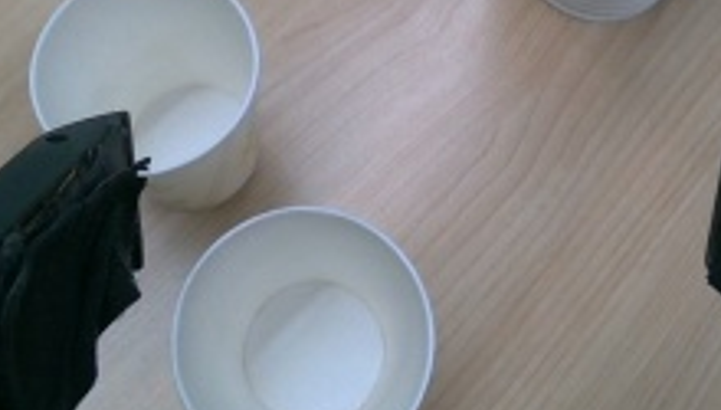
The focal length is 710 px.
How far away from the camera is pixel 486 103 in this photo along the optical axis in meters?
0.302

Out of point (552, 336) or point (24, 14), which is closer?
point (552, 336)

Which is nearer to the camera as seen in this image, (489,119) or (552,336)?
(552,336)

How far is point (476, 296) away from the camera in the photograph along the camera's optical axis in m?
0.281

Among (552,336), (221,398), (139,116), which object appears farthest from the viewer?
(139,116)

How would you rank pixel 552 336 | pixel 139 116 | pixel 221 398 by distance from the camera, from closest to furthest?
pixel 221 398, pixel 552 336, pixel 139 116

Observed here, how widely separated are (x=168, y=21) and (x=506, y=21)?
0.148 m

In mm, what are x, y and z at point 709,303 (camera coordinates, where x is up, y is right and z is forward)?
(-38, 136, 281)

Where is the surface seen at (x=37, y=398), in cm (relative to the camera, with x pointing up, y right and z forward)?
(-2.0, -3.3, 7.4)

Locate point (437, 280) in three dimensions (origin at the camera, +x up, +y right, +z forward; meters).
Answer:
(-0.029, 0.030, 0.283)

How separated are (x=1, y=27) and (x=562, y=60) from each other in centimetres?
24.9

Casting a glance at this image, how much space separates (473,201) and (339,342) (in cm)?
7.7

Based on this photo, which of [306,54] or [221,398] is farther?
[306,54]

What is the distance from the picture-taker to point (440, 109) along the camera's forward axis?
301 mm

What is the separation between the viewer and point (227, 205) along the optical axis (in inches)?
11.43

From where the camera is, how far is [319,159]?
29.5 cm

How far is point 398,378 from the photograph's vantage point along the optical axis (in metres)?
0.253

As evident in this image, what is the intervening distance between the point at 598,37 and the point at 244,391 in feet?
0.687

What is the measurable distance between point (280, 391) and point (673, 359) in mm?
149

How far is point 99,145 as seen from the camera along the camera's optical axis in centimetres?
8.8

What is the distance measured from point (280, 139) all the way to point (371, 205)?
4.7cm

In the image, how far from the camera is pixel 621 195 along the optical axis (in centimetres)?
29.2

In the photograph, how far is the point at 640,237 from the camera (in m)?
0.288
